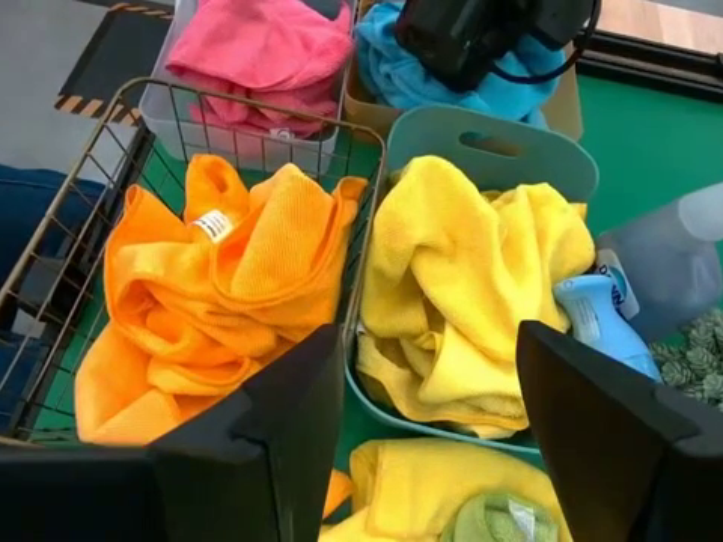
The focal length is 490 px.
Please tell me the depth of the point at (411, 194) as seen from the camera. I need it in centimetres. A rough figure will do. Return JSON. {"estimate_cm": 35}
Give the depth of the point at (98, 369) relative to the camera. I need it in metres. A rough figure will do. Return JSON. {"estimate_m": 0.35}
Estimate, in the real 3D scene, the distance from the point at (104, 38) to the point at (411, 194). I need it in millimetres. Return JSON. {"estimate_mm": 1782}
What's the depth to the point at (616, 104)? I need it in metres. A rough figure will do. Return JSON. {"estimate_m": 0.63}
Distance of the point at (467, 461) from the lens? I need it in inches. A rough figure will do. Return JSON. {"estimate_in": 15}
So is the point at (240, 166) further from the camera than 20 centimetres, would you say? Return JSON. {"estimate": true}
